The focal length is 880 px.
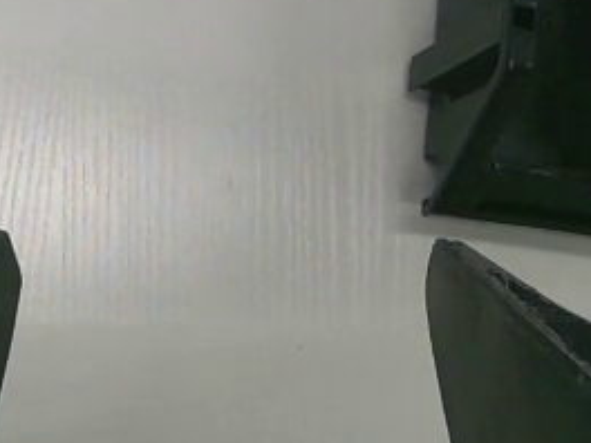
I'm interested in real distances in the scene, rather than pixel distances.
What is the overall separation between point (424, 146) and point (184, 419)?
0.13 m

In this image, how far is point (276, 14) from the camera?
327 millimetres

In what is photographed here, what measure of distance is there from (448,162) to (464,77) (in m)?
0.03

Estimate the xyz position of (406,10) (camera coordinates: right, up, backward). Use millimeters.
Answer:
(43, 83, -341)

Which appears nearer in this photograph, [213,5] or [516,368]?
[516,368]

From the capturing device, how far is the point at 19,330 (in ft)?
0.95

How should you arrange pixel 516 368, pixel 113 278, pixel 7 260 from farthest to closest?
1. pixel 113 278
2. pixel 7 260
3. pixel 516 368

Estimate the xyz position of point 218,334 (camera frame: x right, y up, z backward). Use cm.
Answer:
(-2.7, -3.9, -31.0)

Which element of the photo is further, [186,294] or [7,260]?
[186,294]

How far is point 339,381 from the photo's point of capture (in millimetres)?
320

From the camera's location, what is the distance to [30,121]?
11.74 inches

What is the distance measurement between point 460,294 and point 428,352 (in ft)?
0.69

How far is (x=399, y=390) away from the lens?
0.33m

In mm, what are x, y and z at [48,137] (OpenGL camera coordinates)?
(-86, 29, -299)

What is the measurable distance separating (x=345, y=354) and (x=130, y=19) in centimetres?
14.4

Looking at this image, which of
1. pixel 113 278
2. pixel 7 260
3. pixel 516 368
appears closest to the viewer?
pixel 516 368

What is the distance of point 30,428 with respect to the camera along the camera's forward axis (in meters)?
0.29

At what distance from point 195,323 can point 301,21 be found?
119mm

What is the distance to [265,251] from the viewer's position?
1.040 feet

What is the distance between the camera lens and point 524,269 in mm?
345

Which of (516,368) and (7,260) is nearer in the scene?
(516,368)

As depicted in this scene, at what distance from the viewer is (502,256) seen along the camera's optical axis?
34.3cm

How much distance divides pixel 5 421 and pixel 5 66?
0.12m
